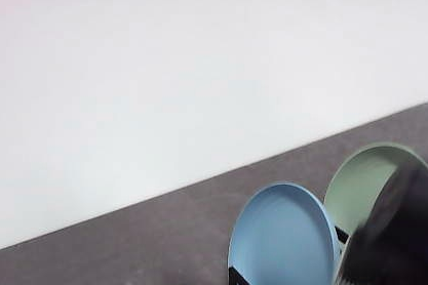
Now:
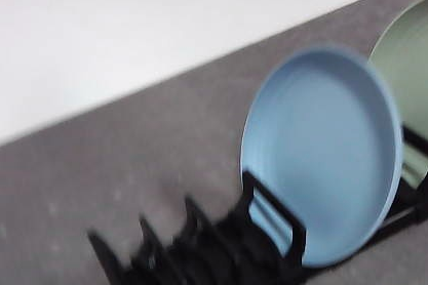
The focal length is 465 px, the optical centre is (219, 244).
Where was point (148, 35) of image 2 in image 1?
[160, 157]
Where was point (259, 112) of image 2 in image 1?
[242, 225]
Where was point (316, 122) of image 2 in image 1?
[284, 235]
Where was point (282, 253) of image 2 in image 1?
out of view
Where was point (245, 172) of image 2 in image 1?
[231, 269]
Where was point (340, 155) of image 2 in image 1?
[300, 260]
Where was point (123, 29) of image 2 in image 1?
[141, 153]
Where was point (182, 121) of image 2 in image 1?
[184, 225]
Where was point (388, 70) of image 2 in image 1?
[341, 197]
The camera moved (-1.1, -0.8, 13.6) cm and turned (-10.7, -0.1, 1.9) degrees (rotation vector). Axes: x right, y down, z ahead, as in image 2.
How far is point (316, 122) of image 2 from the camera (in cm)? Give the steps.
In image 1: (284, 235)
Lens distortion: small
Corrected for the turn = (284, 235) rotated by (10.7, 0.1, -1.9) degrees = (284, 145)
Shift in x = 284 - 316 = -32 px
Pixels from centre = 284 - 219 = 65 px
Depth = (focal length * move right - pixels from centre * move ahead) / shift = (465 * (-1.1) - 65 * 13.6) / (-32) = (-511.5 - 884) / (-32) = -1395.5 / (-32) = 43.6 cm
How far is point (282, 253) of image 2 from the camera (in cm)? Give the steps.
In image 1: out of view, so can't triangulate
Depth by eye: about 46.7 cm
